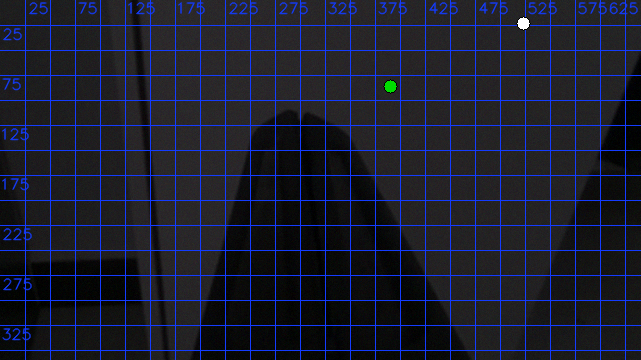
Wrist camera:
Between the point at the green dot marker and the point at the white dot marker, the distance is 6.7 cm.
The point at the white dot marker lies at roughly 33.2 cm from the camera.
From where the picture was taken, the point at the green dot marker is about 34.1 cm away.
